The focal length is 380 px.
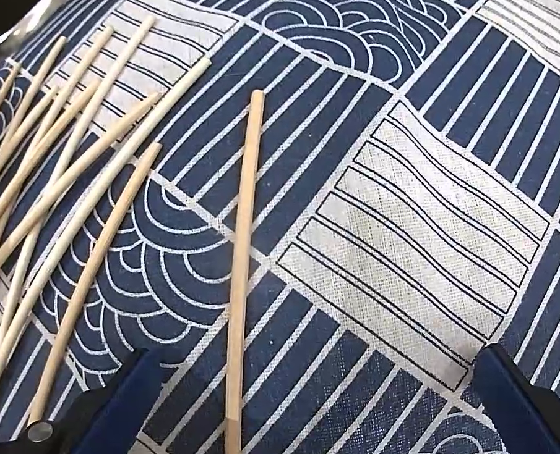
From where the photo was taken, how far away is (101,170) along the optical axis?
13.0 centimetres

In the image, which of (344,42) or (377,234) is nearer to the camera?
(377,234)

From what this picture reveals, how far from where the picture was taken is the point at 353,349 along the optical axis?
0.104m

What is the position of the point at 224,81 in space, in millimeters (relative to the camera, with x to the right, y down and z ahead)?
(-21, -54, 135)

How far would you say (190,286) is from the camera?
0.114m

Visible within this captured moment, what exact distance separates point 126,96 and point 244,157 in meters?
0.060

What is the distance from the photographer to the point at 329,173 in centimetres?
12.0

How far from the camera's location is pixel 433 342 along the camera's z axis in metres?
0.102

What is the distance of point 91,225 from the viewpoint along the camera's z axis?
12.4 cm

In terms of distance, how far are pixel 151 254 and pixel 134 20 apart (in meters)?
0.116

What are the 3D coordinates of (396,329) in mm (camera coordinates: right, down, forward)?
(34, 30, 104)

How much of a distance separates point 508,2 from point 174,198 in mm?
179

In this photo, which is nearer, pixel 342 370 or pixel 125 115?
pixel 342 370

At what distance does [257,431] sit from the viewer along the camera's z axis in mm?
100

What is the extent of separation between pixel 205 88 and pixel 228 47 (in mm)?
22

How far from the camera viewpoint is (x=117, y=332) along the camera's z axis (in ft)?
0.367

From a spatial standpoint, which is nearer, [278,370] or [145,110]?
[278,370]

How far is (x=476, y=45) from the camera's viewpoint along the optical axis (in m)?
0.131

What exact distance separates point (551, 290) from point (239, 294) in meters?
0.102

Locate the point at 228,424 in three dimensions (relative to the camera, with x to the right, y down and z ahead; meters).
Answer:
(-0.016, 0.058, 0.101)

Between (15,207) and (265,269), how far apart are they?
4.31 inches
